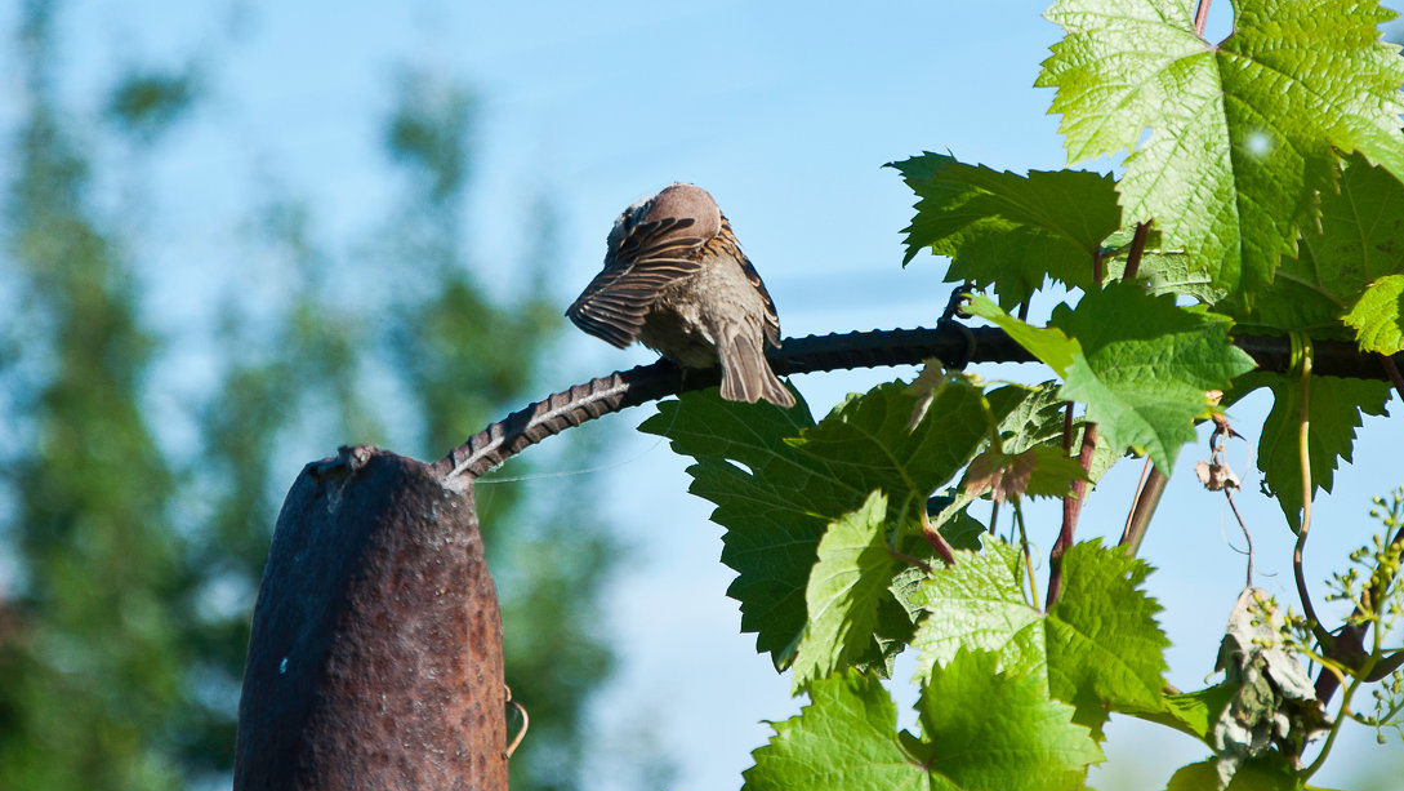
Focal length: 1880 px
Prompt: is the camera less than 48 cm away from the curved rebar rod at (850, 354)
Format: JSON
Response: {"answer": false}

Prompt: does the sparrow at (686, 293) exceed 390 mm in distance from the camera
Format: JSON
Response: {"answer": true}

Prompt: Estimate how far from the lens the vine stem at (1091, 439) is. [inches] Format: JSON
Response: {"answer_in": 30.0}

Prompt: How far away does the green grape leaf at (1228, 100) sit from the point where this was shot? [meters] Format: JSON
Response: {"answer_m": 0.726}

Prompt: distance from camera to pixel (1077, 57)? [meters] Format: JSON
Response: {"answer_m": 0.723}

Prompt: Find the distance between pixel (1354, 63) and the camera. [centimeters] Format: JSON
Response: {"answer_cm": 71.3}

